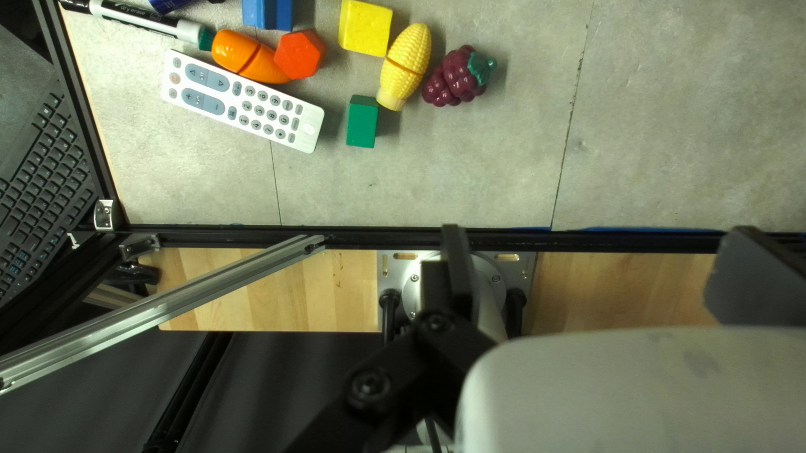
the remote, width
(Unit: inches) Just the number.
1.9
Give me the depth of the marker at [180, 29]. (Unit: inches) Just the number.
15.6
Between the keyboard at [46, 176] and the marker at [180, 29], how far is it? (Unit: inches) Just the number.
14.5
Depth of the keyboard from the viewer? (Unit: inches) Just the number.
23.8
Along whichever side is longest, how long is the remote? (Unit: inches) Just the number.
5.9
